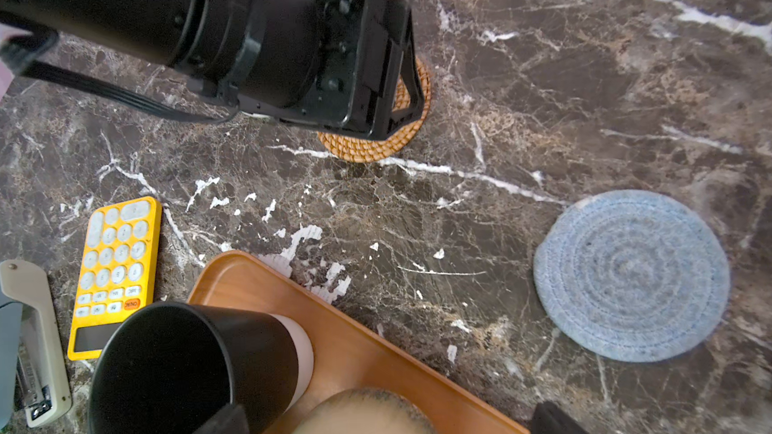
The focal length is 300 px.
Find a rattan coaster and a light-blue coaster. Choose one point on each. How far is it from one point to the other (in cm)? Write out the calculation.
Rattan coaster: pixel (358, 150), depth ≈ 25.6 cm
Light-blue coaster: pixel (631, 264), depth ≈ 19.6 cm
Offset across the image ≈ 20.4 cm
Depth offset = 25.6 − 19.6 = 6.0 cm
Straight-line distance = √(offset across the image² + depth offset²) = √(20.4² + 6.0²) = 21.3 cm
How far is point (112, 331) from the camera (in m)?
0.272
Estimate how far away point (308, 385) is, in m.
0.233
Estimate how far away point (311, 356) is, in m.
0.234
